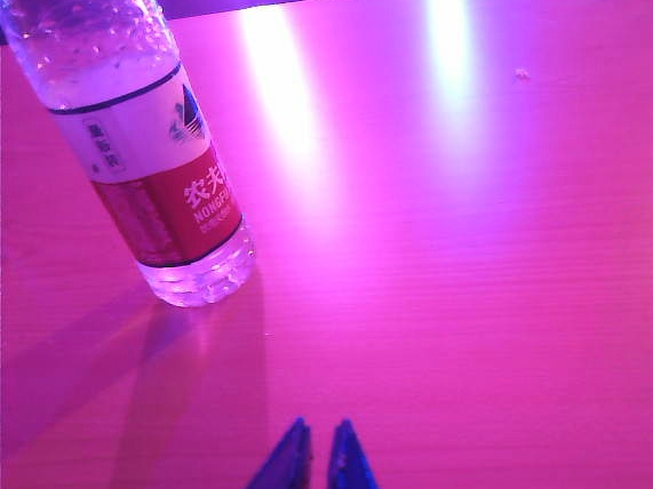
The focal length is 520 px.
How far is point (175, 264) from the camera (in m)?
0.274
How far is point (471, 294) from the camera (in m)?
0.275
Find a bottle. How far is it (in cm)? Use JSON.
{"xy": [87, 33], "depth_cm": 20.2}
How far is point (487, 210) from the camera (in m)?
0.330
